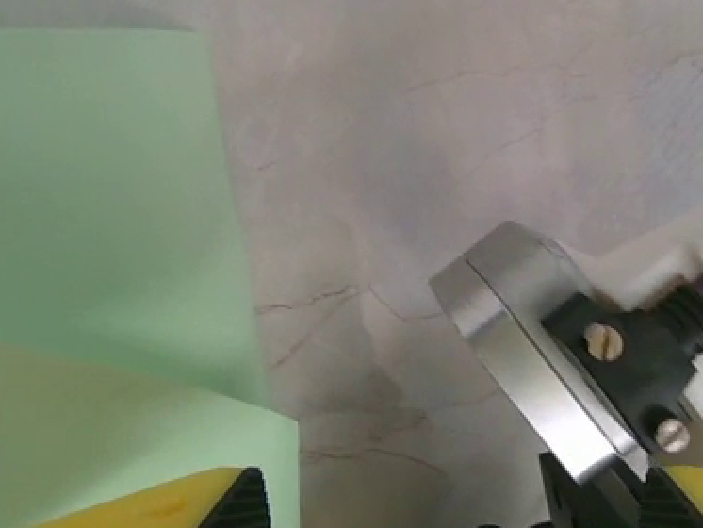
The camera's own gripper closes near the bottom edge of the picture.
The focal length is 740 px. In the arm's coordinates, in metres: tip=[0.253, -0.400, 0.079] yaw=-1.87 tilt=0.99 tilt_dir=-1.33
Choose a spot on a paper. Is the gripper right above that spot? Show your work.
Paper: at (44, 242)
Going straight down, the gripper lands at: (174, 423)
Gap right in the image ≈ -0.022 m
Gap up in the image ≈ 0.033 m
Image right, in the arm's axes = (cos(yaw), sin(yaw)) = (cos(-1.87), sin(-1.87)) = (-0.295, -0.956)
Image up, in the arm's axes = (-sin(yaw), cos(yaw)) = (0.956, -0.295)
Move = gap right × image right + gap up × image up = -0.022 × (-0.295, -0.956) + 0.033 × (0.956, -0.295) = (0.038, 0.011) m
New position = tip + move = (0.253, -0.400) + (0.038, 0.011) = (0.291, -0.389) m
Distance to move = √(0.038² + 0.011²) = 0.040 m
Lined up (within 0.02 m)? 0.040 ≥ 0.02, so no
